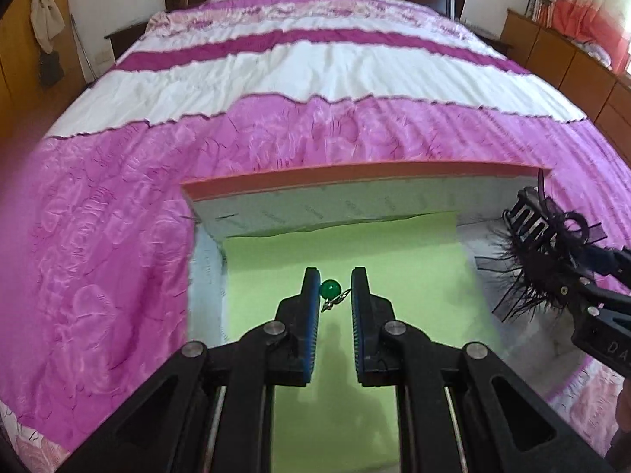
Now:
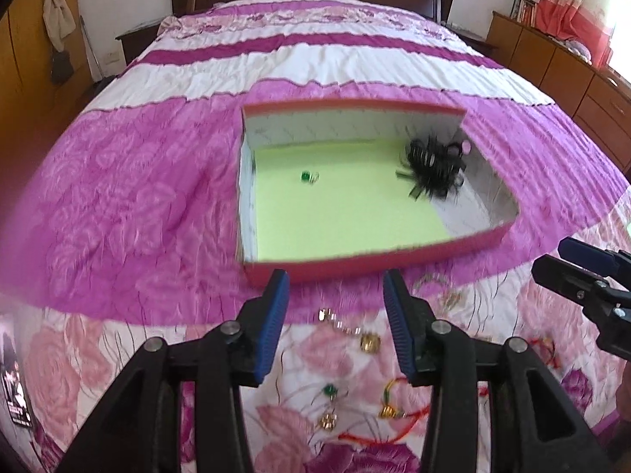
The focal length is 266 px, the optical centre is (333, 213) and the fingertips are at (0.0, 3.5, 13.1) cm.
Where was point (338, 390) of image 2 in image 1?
out of view
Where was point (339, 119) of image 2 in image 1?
[360, 192]
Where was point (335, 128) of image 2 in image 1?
[355, 204]
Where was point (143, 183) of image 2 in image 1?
[81, 278]
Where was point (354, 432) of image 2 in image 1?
out of view
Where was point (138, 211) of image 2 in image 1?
[77, 328]
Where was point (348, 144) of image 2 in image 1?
[380, 224]
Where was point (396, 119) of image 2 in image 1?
[454, 186]
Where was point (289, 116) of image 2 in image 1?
[272, 194]
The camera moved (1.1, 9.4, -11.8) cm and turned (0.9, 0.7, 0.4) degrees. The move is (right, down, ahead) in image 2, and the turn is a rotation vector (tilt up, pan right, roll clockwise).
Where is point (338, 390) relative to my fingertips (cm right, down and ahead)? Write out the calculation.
In image 1: out of view, so can't triangulate
Depth ≈ 16.9 cm
Right of the camera ≈ 0.4 cm
Down from the camera ≈ 13.4 cm
Offset = (right, down, depth) - fingertips = (0.4, 13.4, 16.9) - (0.0, 3.5, 13.1) = (0.4, 9.9, 3.8) cm
Between the fingers? no
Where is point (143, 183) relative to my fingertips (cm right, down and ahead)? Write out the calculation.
In image 1: (81, 278)
Lens distortion: too large to triangulate
Depth ≈ 25.6 cm
Right of the camera ≈ -22.6 cm
Down from the camera ≈ -3.5 cm
Offset = (right, down, depth) - fingertips = (-22.6, -3.5, 25.6) - (0.0, 3.5, 13.1) = (-22.6, -7.0, 12.5) cm
Between the fingers? no
